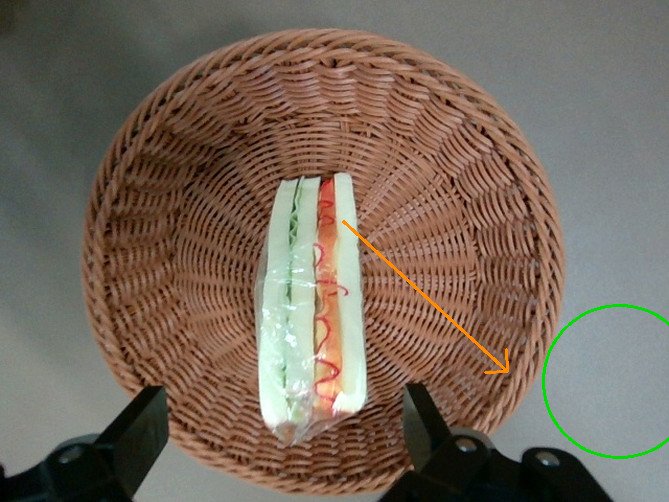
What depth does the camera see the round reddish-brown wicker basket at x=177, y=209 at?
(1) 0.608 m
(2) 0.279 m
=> (2) 0.279 m
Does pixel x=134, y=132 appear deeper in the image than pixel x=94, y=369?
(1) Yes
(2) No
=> (2) No
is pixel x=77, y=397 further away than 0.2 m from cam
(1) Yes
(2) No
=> (1) Yes
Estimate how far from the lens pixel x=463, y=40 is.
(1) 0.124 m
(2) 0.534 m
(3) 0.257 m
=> (3) 0.257 m
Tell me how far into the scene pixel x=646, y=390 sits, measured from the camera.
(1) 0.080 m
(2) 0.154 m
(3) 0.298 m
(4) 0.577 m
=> (3) 0.298 m
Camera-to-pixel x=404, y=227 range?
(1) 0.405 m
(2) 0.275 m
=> (2) 0.275 m
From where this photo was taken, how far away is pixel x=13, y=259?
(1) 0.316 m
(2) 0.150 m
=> (1) 0.316 m
